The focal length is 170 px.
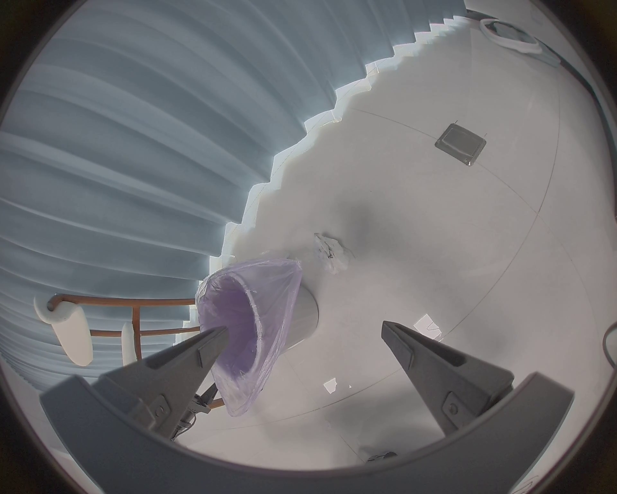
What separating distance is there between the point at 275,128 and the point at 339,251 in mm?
496

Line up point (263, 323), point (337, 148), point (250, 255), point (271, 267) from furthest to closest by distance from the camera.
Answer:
point (250, 255), point (337, 148), point (271, 267), point (263, 323)

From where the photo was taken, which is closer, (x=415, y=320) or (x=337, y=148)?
(x=415, y=320)

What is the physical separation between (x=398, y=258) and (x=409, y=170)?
0.789ft

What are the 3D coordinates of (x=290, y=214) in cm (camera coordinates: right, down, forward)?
(-6.1, -11.9, 58.7)

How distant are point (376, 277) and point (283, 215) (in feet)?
1.275

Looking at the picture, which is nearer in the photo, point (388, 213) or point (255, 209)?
point (388, 213)

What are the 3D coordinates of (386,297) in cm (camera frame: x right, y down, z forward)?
(18.9, 11.9, 36.6)

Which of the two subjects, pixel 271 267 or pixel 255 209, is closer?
pixel 271 267

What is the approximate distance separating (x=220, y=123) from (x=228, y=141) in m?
0.071

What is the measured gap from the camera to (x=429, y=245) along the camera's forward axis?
332 mm

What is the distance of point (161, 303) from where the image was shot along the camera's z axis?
1.611 ft

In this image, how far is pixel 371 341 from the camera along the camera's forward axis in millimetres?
363

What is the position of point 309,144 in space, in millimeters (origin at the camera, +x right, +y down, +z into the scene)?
(7, -413, 606)

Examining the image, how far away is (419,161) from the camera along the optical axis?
0.368m

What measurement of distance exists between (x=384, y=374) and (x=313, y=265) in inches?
13.87

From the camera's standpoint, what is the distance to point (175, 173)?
1.437ft

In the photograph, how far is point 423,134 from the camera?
0.367 metres

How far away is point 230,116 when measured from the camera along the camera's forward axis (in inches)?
17.57

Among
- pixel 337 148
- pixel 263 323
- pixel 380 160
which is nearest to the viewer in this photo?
pixel 263 323

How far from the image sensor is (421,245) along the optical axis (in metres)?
0.343

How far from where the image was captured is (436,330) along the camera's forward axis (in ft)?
0.938

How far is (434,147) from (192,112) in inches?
27.62
